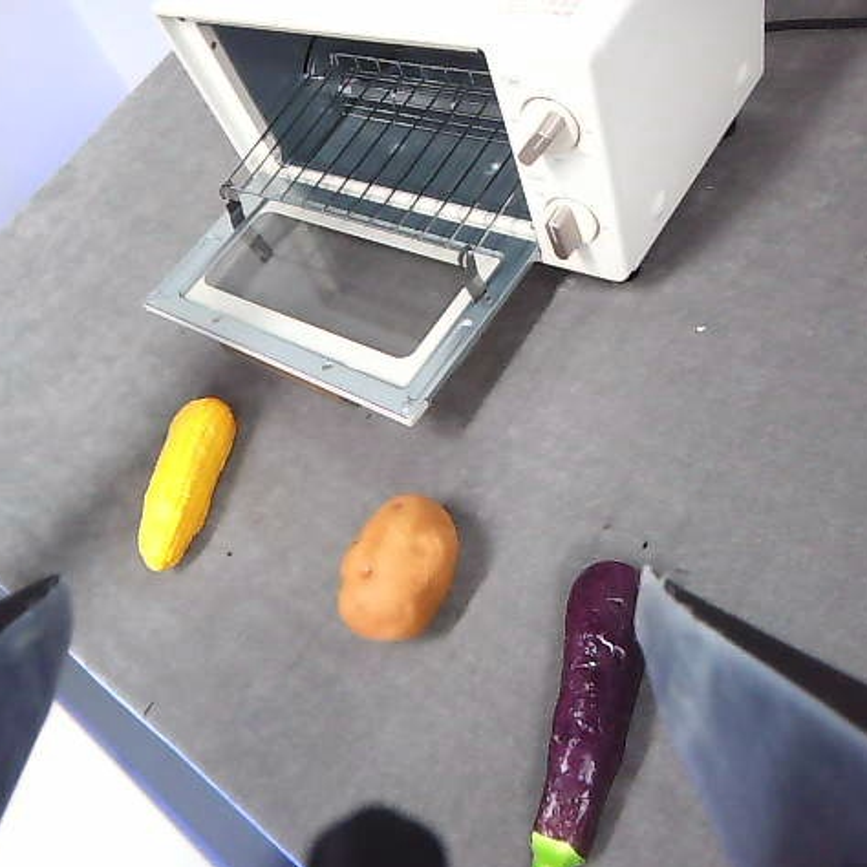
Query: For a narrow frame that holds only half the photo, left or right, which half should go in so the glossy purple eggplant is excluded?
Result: left
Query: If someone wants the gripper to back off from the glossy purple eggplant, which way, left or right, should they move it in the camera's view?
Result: left
